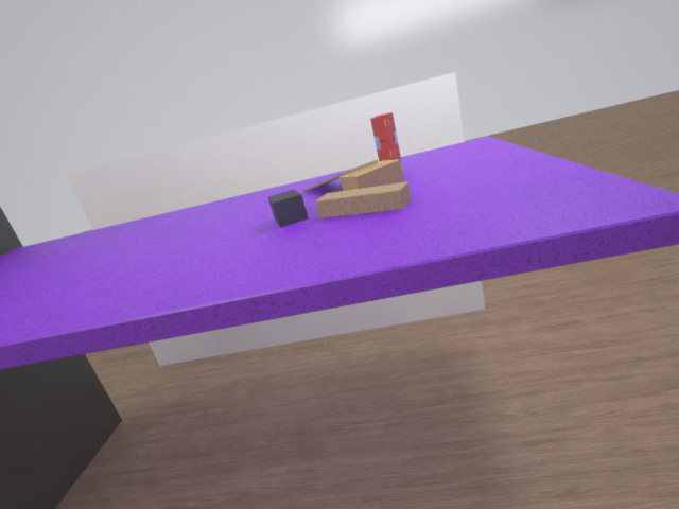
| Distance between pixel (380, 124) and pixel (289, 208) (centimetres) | 24.1 |
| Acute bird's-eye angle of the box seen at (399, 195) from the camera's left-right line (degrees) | 26 |
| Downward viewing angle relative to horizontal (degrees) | 20 |
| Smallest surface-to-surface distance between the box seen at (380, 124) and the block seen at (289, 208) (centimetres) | 17.8 |
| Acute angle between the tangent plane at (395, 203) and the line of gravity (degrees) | 0 |
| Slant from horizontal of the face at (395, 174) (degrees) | 90 |
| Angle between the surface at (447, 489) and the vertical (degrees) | 90 |
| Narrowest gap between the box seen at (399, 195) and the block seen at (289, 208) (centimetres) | 2.2 |
